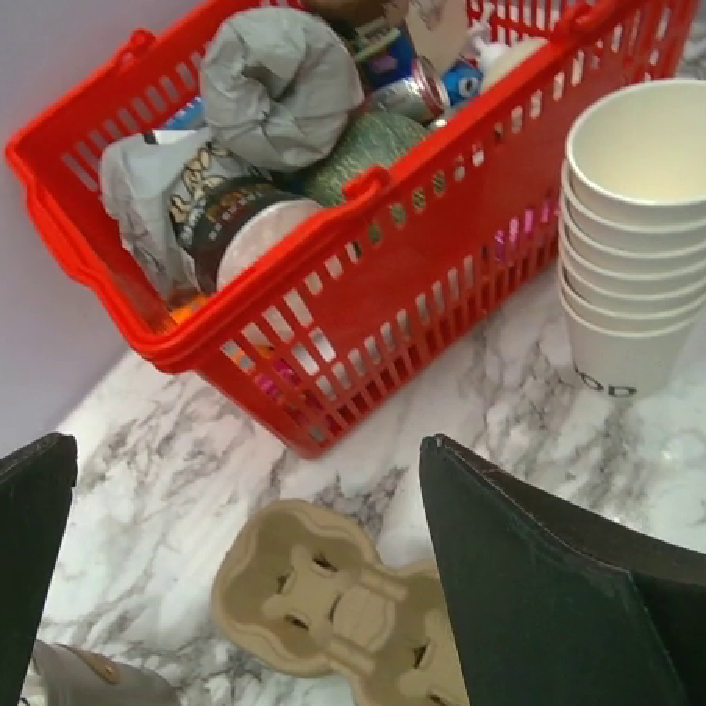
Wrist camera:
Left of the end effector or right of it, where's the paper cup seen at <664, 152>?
Right
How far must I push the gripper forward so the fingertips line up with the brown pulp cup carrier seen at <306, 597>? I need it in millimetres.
~78 mm
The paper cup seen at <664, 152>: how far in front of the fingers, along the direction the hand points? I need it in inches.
~8.9 in
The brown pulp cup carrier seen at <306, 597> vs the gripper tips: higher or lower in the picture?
Lower
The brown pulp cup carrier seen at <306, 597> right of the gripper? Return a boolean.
True
